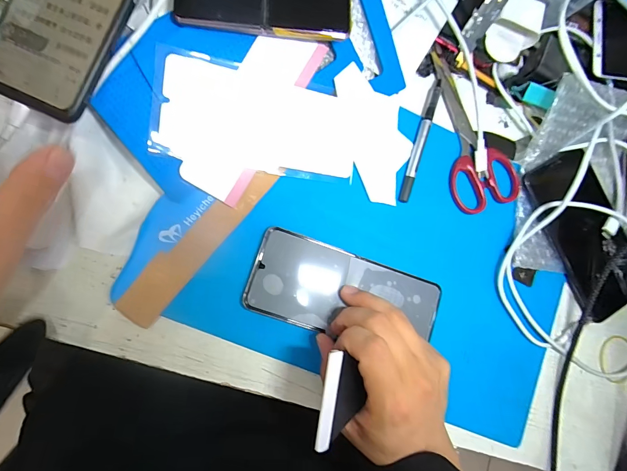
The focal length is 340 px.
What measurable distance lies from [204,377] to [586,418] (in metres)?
0.36

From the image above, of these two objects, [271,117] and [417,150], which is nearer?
[271,117]

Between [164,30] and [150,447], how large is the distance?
407 millimetres

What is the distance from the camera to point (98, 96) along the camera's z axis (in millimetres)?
236

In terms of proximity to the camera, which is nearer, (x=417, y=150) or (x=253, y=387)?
(x=253, y=387)

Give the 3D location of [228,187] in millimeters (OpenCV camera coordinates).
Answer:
(-68, -39, 275)

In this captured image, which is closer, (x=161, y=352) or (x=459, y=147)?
(x=161, y=352)

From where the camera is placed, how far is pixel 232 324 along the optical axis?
0.28 m

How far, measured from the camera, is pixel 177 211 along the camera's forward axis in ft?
0.90

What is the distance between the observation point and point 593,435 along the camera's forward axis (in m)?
0.32

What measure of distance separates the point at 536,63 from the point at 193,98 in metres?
0.32

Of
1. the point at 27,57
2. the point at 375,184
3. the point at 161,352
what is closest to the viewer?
the point at 27,57

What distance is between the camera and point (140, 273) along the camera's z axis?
0.27 meters

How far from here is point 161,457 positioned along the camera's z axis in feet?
1.22

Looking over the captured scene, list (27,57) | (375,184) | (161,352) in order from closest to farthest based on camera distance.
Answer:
(27,57), (161,352), (375,184)

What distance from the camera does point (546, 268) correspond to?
0.33 metres

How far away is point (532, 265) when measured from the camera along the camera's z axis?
0.32 meters

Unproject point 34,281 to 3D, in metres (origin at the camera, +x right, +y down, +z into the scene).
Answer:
(-0.211, 0.035, 0.258)

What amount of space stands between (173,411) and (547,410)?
0.39 meters

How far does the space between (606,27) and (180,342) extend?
48.0 cm

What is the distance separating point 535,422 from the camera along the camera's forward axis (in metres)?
0.32

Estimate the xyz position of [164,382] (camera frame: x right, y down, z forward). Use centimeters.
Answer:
(-17.7, 17.4, 40.4)

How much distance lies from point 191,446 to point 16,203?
321mm
